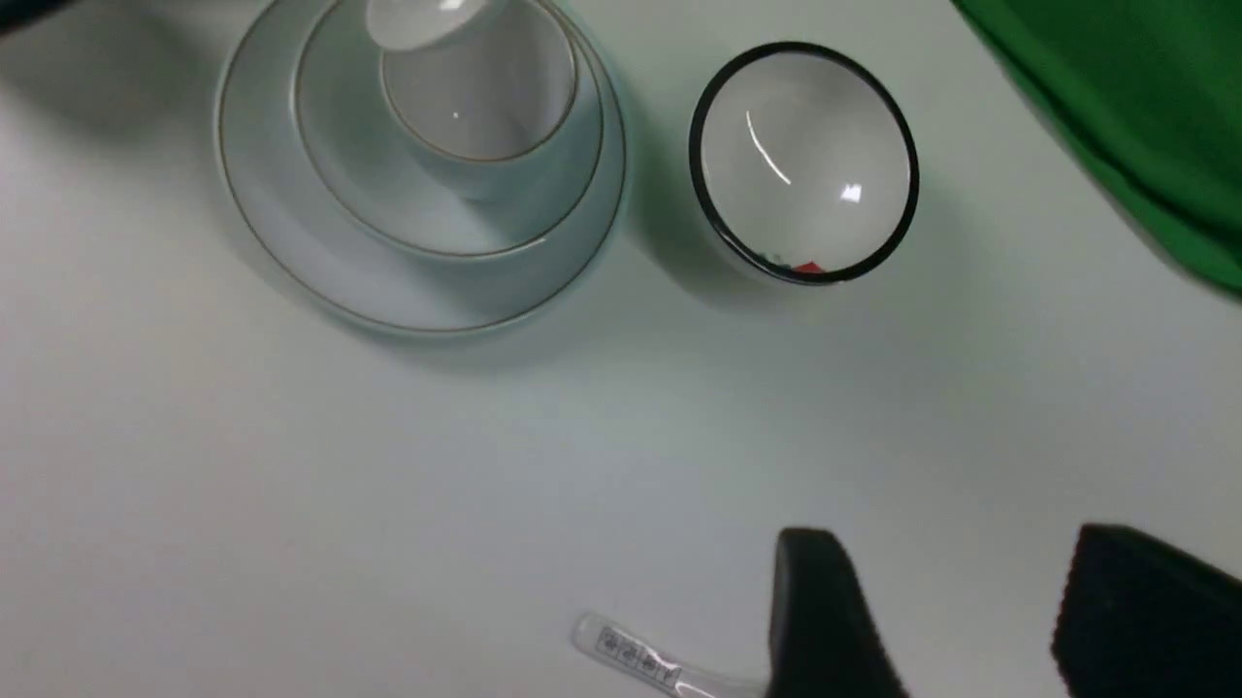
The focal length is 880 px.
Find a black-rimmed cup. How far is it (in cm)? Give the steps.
Location: (803, 161)
Endpoints: (803, 44), (803, 285)
Size in pixels = 285 - 44 = 241 px
True size: about 11.5 cm
Depth = focal length * true size / size in pixels = 880 * 11.5 / 241 = 42.0 cm
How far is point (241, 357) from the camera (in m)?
0.375
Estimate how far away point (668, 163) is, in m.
0.444
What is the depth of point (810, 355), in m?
0.450
